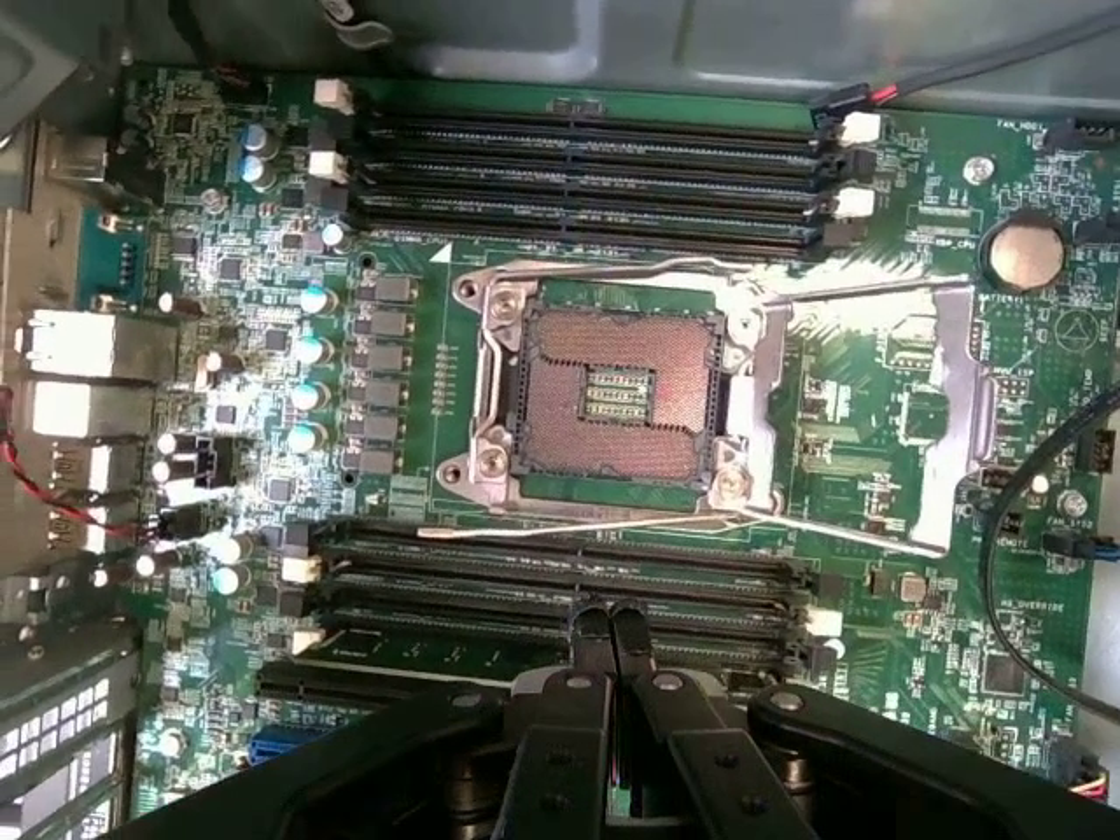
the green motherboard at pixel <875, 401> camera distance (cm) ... 20.1
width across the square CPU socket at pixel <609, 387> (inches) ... 2.3
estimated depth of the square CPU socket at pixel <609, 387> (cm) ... 20.5
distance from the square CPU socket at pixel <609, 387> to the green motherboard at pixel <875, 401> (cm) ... 7.8
